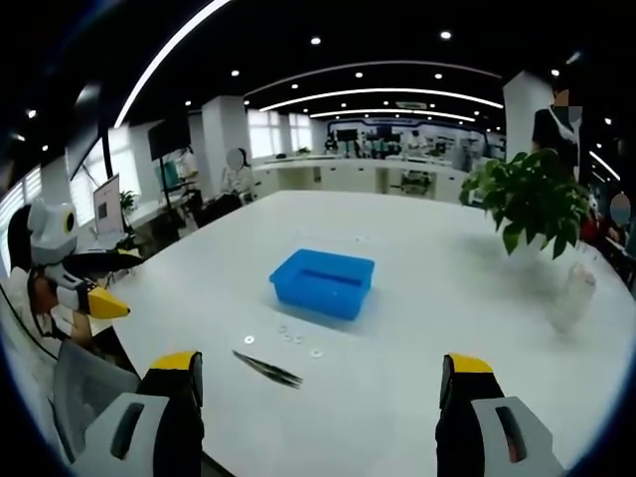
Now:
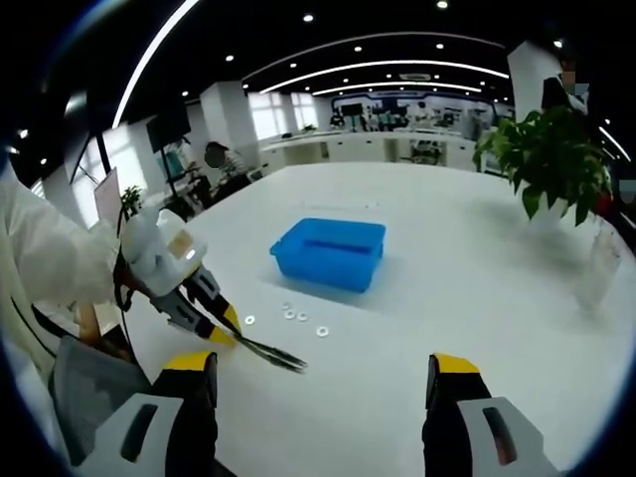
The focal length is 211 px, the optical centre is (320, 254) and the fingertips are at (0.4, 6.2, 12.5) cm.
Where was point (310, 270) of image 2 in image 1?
[305, 298]
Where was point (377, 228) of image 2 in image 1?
[367, 262]
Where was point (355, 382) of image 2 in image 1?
[345, 396]
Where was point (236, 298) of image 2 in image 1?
[234, 319]
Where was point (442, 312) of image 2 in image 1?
[424, 338]
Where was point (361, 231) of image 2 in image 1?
[352, 264]
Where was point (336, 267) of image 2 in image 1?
[330, 298]
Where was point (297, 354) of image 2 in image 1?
[293, 371]
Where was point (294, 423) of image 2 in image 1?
[291, 431]
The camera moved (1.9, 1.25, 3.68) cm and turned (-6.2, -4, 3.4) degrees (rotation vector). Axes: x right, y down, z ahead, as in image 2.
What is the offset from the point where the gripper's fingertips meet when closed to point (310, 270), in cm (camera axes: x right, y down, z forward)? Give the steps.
Match in image 1: (305, 298)
Lens distortion: small
With the camera's turn undone = (305, 298) rotated by (6.2, 4, -3.4) degrees = (322, 275)
Parallax in x = 322 - 310 = 12 px
Pixels from centre = 322 - 320 = 2 px
Depth = (focal length · move right - pixels from centre · move ahead) / parallax = (211 · 1.9 - 2 · 3.68) / 12 = (400.9 - 7.36) / 12 = 393.54 / 12 = 32.8 cm
Right of the camera = (x - centre x) · depth / focal length = (310 - 320) · 32.8 / 211 = -1.6 cm
Down from the camera = (y - centre y) · depth / focal length = (270 - 254) · 32.8 / 211 = 2.5 cm
From the fingertips = (right, down, depth) - fingertips = (-1.6, 2.5, 32.8) - (0.4, 6.2, 12.5) = (-2.0, -3.7, 20.3) cm
If I closed now, would that point be between the fingertips? no
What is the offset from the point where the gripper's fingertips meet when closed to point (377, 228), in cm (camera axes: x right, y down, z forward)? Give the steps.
Match in image 1: (367, 262)
Lens distortion: small
With the camera's turn undone = (367, 262) rotated by (6.2, 4, -3.4) degrees = (383, 236)
Parallax in y = 236 - 228 = 8 px, too small to triangulate
Depth ≈ 34.6 cm
Right of the camera ≈ 9.6 cm
Down from the camera ≈ -4.5 cm
From the fingertips = (right, down, depth) - fingertips = (9.6, -4.5, 34.6) - (0.4, 6.2, 12.5) = (9.2, -10.7, 22.1) cm
If I closed now, would that point be between the fingertips? no
